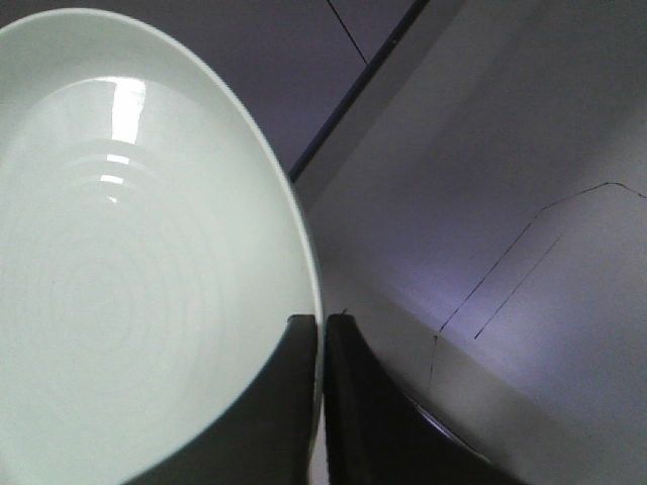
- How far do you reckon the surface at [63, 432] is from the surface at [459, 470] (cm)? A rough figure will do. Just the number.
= 15
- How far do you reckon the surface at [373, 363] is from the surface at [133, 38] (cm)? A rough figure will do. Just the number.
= 11
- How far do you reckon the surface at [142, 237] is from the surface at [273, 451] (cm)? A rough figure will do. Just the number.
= 11
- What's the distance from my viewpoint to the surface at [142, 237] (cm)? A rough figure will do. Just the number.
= 15
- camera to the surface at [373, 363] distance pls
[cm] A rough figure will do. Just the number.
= 9
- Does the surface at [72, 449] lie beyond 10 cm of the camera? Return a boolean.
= true
